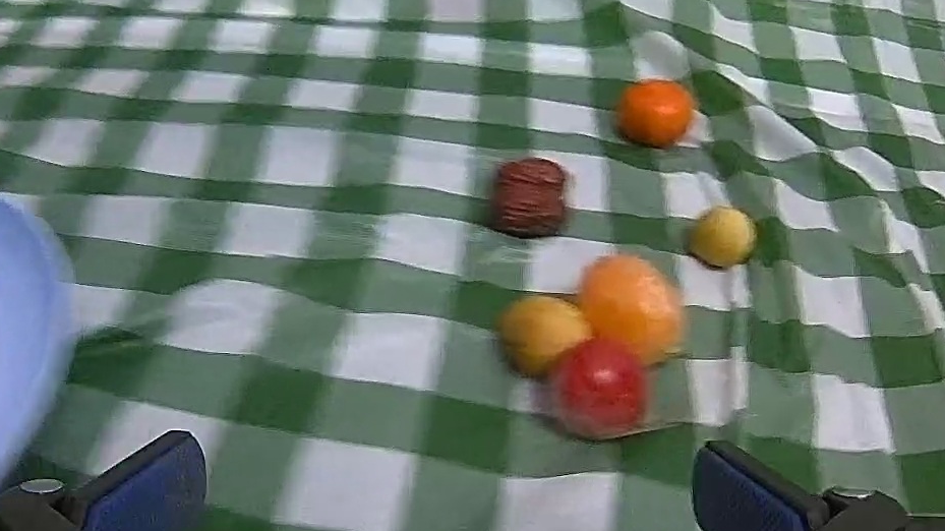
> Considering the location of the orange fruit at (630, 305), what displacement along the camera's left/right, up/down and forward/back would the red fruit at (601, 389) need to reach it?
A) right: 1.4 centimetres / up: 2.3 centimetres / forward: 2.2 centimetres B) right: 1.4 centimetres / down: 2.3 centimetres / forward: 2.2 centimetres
A
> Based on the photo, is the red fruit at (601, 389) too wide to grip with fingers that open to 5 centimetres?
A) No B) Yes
A
